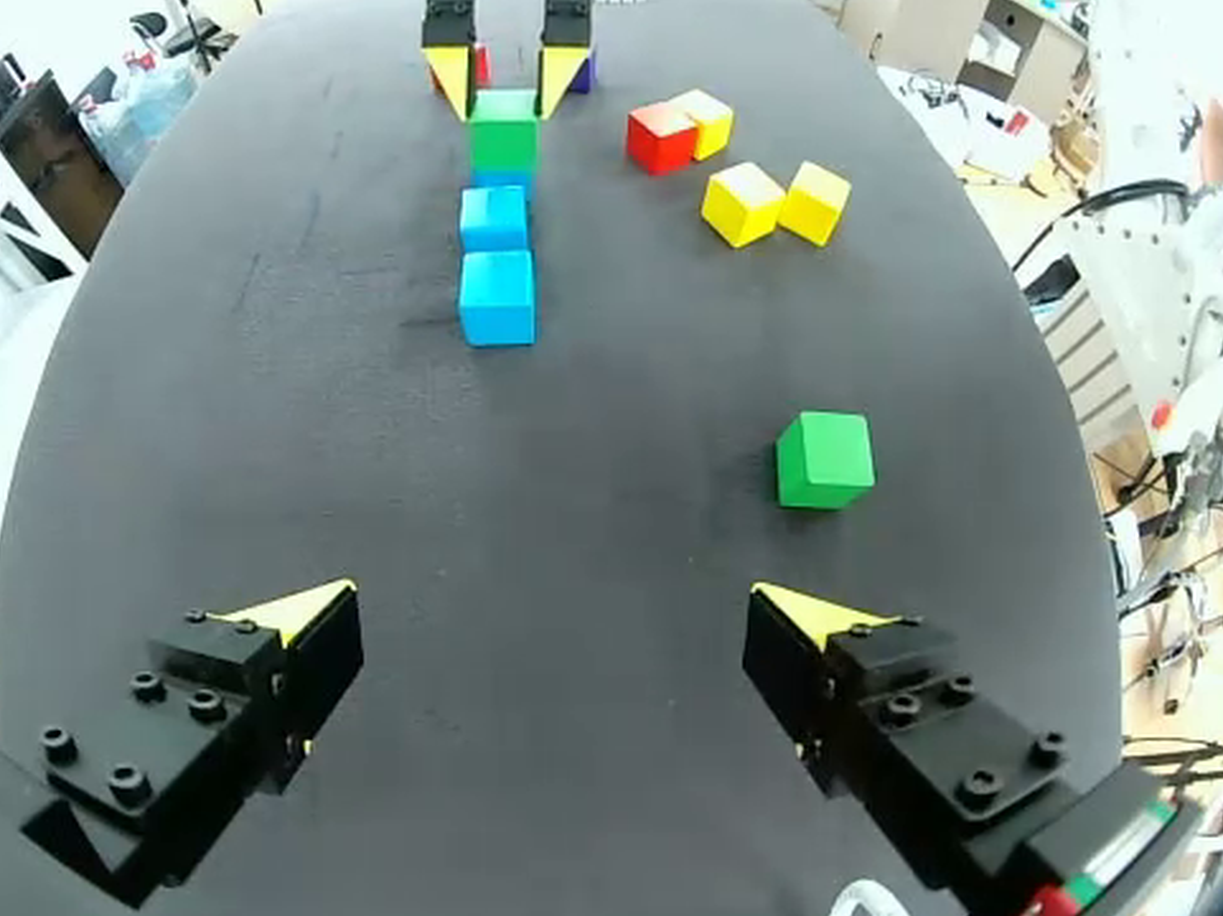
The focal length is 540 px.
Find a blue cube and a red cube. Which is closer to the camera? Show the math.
Blue cube: at (494, 281), depth ≈ 22.4 cm
Red cube: at (659, 131), depth ≈ 27.3 cm
Compare the depths: 22.4 < 27.3
Closer: blue cube
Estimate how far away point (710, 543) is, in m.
0.200
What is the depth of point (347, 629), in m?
0.096
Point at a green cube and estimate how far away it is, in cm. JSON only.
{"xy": [507, 115], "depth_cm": 21.9}
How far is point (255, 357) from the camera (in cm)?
24.3
